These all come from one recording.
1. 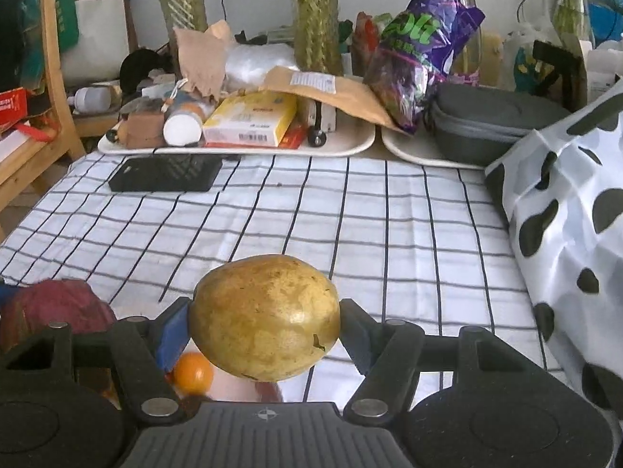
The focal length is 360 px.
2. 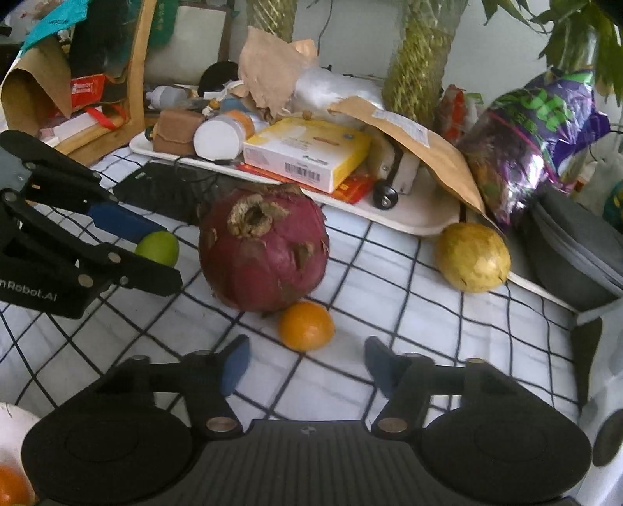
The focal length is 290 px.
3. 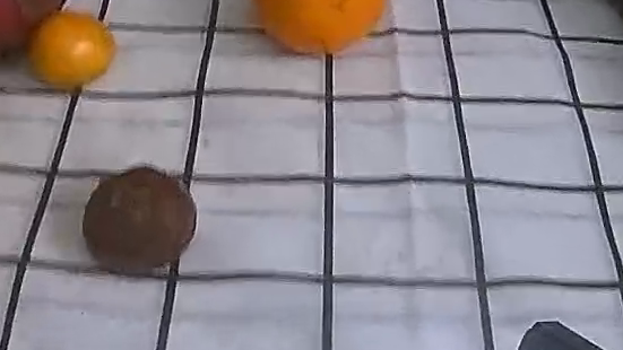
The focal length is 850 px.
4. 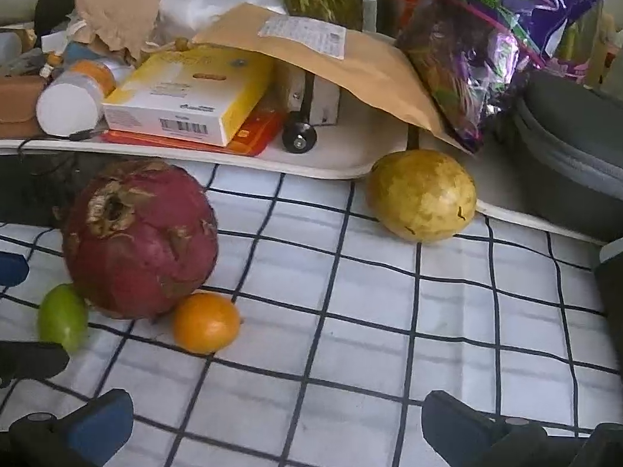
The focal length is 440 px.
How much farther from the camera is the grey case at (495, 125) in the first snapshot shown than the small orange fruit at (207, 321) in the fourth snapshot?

0.131 m.

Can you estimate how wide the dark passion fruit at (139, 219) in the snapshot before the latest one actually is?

Approximately 0.035 m.

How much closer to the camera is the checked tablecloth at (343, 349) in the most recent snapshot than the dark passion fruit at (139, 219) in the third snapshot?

0.036 m.

